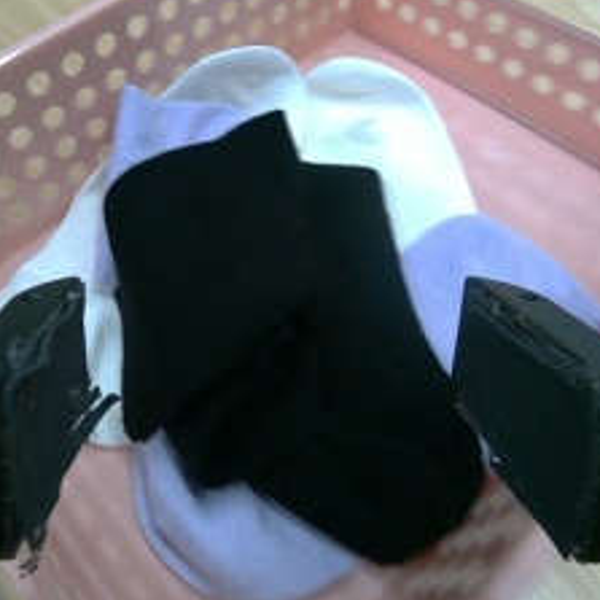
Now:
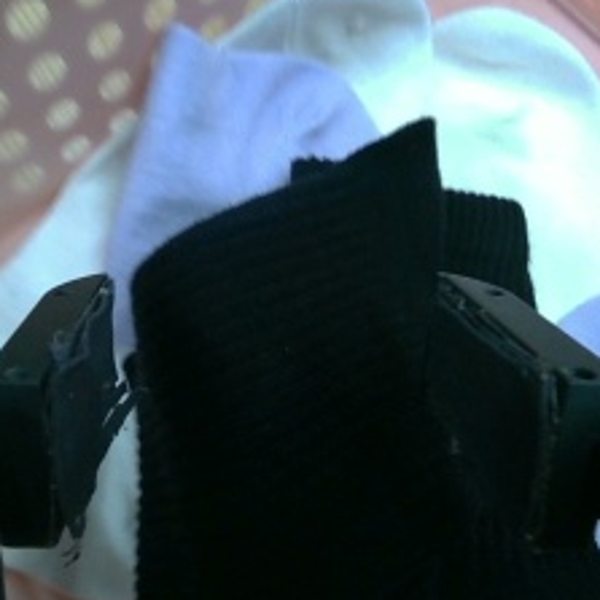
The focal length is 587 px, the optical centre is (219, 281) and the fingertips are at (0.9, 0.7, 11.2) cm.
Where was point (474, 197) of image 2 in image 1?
[340, 167]
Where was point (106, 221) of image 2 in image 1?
[100, 217]
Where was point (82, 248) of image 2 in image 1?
[88, 238]
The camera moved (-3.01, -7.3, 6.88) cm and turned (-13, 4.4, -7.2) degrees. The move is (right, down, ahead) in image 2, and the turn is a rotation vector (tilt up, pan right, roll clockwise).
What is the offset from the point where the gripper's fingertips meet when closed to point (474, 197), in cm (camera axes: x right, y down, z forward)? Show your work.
In image 1: (340, 167)
Lens distortion: small
Corrected for the turn = (340, 167) rotated by (13, -4.4, 7.2) degrees = (323, 38)
Disparity in y = 38 - 197 = -159 px
Pixels from centre = 38 - 281 = -243 px
Depth = (focal length × move down - pixels from centre × move ahead) / disparity = (587 × (-7.3) - (-243) × 6.88) / (-159) = (-4285.1 - (-1671.84)) / (-159) = -2613.26 / (-159) = 16.4 cm
Right of the camera = (x - centre x) × depth / focal length = (474 - 219) × 16.4 / 587 = 7.1 cm
Down from the camera = (y - centre y) × depth / focal length = (197 - 281) × 16.4 / 587 = -2.3 cm
Offset = (right, down, depth) - fingertips = (7.1, -2.3, 16.4) - (0.9, 0.7, 11.2) = (6.2, -3.0, 5.2) cm
Is that point where the fingertips would close? no
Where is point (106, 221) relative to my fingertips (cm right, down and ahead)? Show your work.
In image 1: (100, 217)
Lens distortion: small
Corrected for the turn = (100, 217) rotated by (13, -4.4, 7.2) degrees = (63, 55)
Disparity in y = 55 - 221 = -166 px
Pixels from centre = 55 - 281 = -226 px
Depth = (focal length × move down - pixels from centre × move ahead) / disparity = (587 × (-7.3) - (-226) × 6.88) / (-166) = (-4285.1 - (-1554.88)) / (-166) = -2730.22 / (-166) = 16.4 cm
Right of the camera = (x - centre x) × depth / focal length = (106 - 219) × 16.4 / 587 = -3.2 cm
Down from the camera = (y - centre y) × depth / focal length = (221 - 281) × 16.4 / 587 = -1.7 cm
Offset = (right, down, depth) - fingertips = (-3.2, -1.7, 16.4) - (0.9, 0.7, 11.2) = (-4.1, -2.4, 5.2) cm
Is that point where the fingertips would close? no
